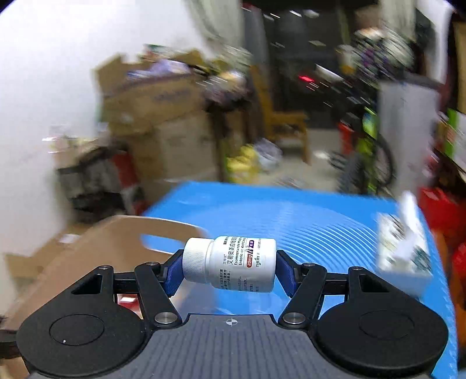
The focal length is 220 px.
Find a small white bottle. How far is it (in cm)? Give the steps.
Position in the image: (236, 263)
Opposite edges: (182, 260), (275, 266)
Apparent span = √((275 − 182)² + (266 − 260)²) = 93 px
Actual span ≈ 5.3 cm
Distance from the camera = focal length × actual span / apparent span = 220 × 5.3 / 93 = 12.5 cm
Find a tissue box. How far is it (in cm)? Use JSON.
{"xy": [411, 277], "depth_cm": 20.6}
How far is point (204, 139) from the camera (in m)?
1.145
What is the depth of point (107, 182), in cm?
105.3
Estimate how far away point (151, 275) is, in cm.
8.4
